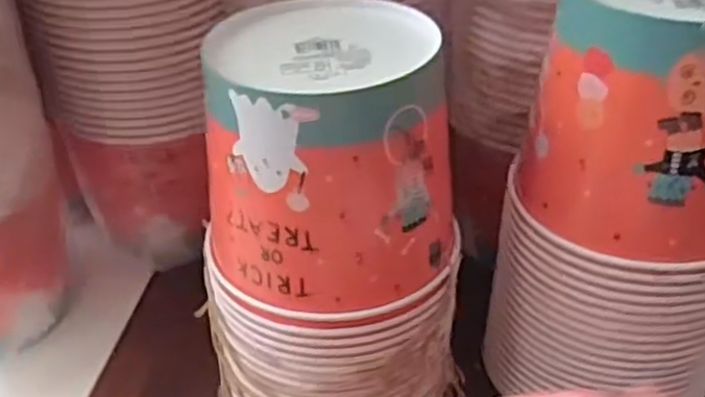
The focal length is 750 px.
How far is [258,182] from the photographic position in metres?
0.405

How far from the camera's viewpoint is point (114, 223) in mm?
666

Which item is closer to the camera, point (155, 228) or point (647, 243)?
point (647, 243)

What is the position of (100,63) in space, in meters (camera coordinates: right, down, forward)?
(-0.202, -0.106, 0.612)

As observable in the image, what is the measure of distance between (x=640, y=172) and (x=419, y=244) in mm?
124

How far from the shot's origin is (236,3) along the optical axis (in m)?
0.572

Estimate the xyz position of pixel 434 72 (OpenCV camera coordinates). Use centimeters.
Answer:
(6.1, -9.3, 58.7)

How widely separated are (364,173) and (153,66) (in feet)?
0.969

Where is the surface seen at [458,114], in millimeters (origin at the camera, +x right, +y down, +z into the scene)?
(80, -62, 589)

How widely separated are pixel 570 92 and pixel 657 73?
0.167 ft

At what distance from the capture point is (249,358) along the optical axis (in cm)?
48.3

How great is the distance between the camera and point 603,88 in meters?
0.401

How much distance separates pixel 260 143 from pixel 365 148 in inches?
2.15

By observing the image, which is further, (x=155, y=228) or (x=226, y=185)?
(x=155, y=228)

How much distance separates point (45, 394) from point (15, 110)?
0.212m

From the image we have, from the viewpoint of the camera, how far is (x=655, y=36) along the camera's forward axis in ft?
1.231

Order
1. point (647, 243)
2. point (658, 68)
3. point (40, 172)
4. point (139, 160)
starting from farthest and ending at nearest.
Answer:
point (139, 160)
point (40, 172)
point (647, 243)
point (658, 68)

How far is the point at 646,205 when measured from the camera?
1.359ft

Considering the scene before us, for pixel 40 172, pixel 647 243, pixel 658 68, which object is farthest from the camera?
pixel 40 172

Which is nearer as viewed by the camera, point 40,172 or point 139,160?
point 40,172

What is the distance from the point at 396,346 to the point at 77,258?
348 millimetres

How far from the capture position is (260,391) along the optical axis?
19.29 inches

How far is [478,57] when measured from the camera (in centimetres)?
55.9
